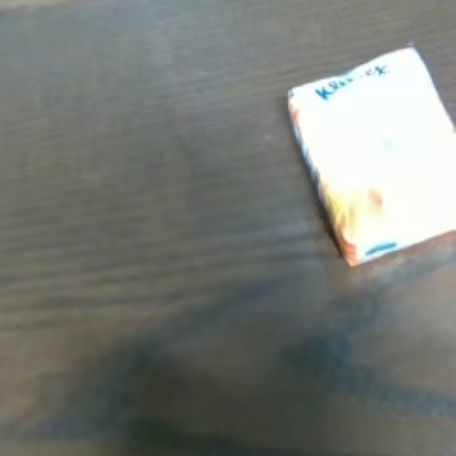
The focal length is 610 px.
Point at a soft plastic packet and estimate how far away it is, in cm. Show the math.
Pixel: (396, 179)
Edges: (357, 68), (421, 240)
Apparent size = √((421 − 357)² + (240 − 68)²) = 184 px
True size ≈ 7.3 cm
Depth = focal length × true size / apparent size = 610 × 7.3 / 184 = 24.2 cm
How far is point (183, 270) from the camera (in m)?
0.253
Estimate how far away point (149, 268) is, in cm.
25.6
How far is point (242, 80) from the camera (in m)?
0.281
